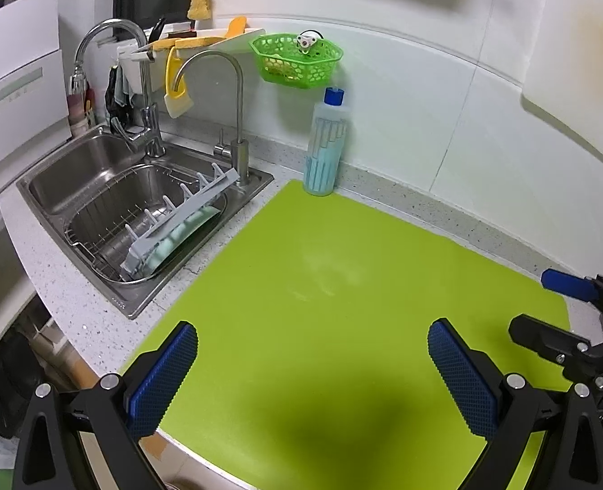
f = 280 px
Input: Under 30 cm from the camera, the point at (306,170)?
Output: No
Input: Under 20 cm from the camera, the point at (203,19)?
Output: No
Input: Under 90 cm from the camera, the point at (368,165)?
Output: Yes
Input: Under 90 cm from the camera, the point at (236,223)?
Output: Yes
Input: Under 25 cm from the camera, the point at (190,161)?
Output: No
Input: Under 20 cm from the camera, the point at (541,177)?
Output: No
